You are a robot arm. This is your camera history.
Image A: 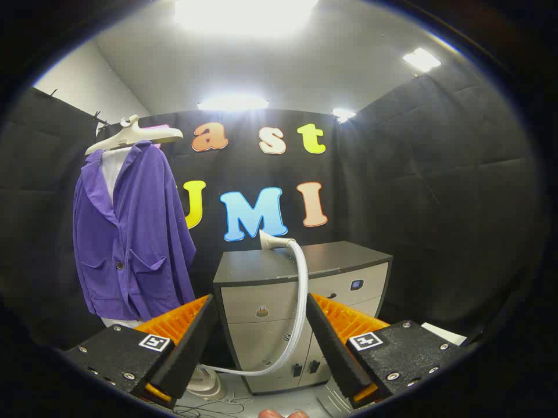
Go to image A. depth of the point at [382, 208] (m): 0.974
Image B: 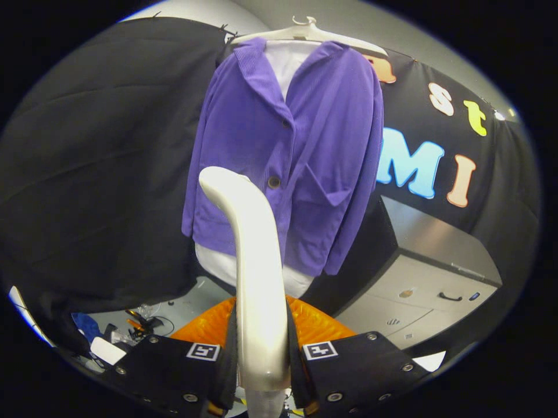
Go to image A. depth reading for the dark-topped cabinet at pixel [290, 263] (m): 0.567
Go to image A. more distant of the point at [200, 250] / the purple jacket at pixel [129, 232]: point at [200, 250]
